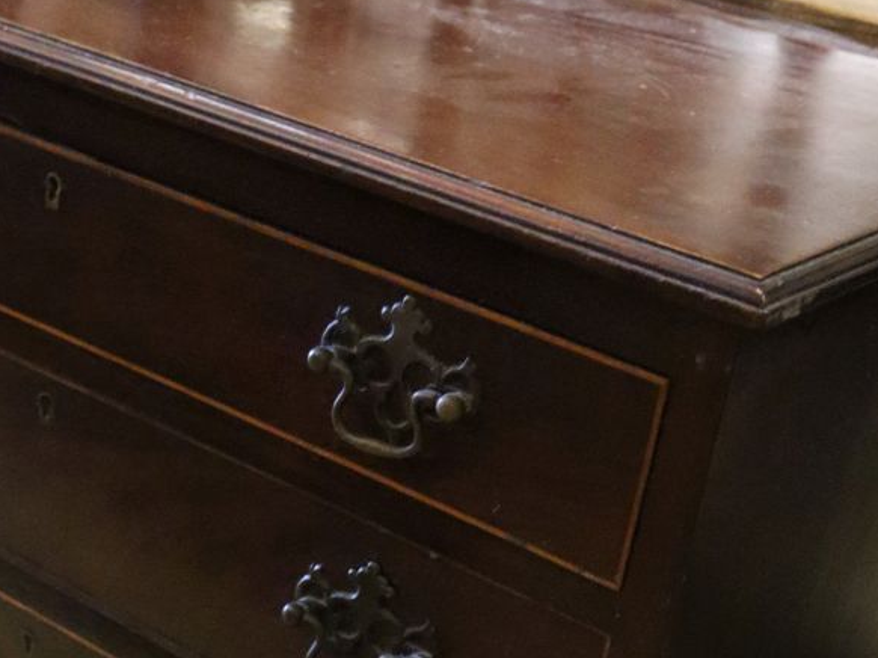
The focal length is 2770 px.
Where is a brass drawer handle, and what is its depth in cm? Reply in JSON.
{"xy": [391, 382], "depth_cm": 134.8}
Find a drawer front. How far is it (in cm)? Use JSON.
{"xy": [204, 301], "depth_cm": 142.0}
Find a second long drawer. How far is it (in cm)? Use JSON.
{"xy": [177, 542], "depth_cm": 149.7}
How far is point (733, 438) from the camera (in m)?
1.28
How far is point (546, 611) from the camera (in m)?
1.36
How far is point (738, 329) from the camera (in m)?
1.24
